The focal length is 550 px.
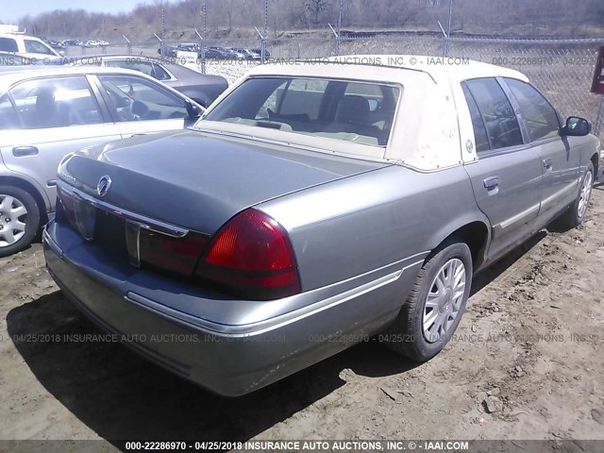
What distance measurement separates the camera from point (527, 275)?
455 cm

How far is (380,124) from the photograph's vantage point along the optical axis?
10.3 feet

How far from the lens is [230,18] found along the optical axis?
23.5 m

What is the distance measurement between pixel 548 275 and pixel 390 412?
243cm

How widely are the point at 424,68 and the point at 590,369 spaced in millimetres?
2055

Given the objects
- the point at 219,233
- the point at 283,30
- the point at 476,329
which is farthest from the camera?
the point at 283,30

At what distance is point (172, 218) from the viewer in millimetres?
2348

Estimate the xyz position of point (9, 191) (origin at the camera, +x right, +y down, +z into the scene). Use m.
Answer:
(-2.48, -0.30, 4.66)

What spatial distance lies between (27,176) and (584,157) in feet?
16.4

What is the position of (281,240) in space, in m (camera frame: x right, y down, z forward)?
(-0.08, 0.06, 2.23)

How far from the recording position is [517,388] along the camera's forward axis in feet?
10.1

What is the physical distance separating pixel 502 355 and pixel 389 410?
0.97 meters

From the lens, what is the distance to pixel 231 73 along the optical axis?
1741 centimetres

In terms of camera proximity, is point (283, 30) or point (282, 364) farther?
point (283, 30)

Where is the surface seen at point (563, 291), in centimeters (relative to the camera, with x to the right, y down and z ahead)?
(204, 50, 428)

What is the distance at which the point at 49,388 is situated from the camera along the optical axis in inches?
114

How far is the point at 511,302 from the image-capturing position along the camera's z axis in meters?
4.07

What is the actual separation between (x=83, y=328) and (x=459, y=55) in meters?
15.6

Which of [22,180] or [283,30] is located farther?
[283,30]

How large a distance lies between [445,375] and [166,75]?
8.67 metres

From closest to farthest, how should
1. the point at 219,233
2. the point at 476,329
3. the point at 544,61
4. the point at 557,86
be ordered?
the point at 219,233, the point at 476,329, the point at 557,86, the point at 544,61

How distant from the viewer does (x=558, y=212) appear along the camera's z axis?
4.87 m

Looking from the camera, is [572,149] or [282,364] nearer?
[282,364]
